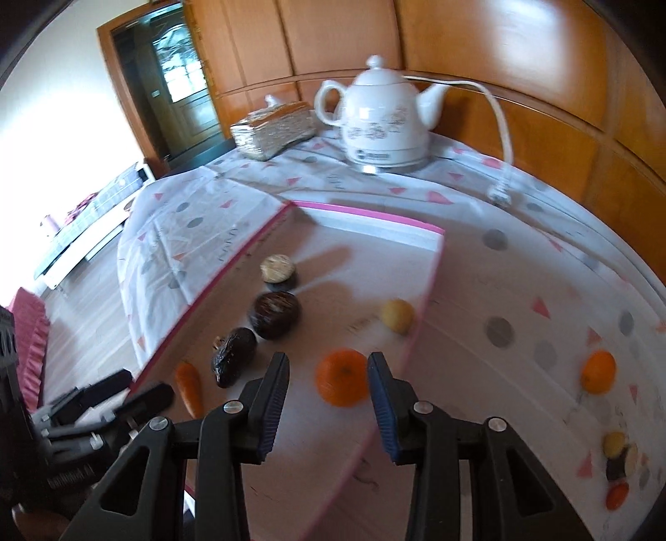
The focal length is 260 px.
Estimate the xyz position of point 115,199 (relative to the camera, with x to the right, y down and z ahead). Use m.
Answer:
(-1.676, -0.720, 1.422)

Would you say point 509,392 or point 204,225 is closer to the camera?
point 509,392

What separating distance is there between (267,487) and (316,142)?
587 mm

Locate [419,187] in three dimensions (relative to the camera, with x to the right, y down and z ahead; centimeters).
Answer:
(12.0, -13.4, 30.2)

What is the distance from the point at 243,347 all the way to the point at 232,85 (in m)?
1.186

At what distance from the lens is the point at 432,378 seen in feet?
0.554

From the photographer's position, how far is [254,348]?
0.191 m

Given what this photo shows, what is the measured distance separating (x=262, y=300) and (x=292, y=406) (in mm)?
89

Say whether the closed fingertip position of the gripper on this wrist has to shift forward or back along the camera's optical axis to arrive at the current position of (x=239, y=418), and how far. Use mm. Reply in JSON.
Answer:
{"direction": "back", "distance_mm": 58}

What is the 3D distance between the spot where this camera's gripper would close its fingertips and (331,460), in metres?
0.078

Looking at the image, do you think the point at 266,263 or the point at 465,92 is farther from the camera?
the point at 465,92

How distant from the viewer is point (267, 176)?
43.2 centimetres

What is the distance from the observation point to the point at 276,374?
0.097 m

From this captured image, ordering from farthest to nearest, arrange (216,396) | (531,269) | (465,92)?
(465,92)
(531,269)
(216,396)

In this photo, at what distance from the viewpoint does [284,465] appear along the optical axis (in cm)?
14.4

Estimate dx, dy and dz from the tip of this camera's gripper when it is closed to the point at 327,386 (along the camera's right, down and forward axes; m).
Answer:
(-0.001, 0.022, 0.019)

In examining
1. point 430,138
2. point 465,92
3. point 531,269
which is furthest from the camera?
point 430,138

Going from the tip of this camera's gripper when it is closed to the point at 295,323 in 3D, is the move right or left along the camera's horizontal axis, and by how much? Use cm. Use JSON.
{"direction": "left", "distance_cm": 2.8}

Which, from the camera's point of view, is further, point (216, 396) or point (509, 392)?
point (216, 396)

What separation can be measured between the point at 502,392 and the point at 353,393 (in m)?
0.118

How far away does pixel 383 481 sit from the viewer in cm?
13.0

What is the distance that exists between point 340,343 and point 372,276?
0.240ft

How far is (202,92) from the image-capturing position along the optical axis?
2669 mm

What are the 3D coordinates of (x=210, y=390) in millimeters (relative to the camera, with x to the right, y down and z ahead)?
(-98, 84, 188)

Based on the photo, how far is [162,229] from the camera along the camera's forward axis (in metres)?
0.392

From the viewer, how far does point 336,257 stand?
26.0 centimetres

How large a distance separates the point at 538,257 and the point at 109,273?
2.148 meters
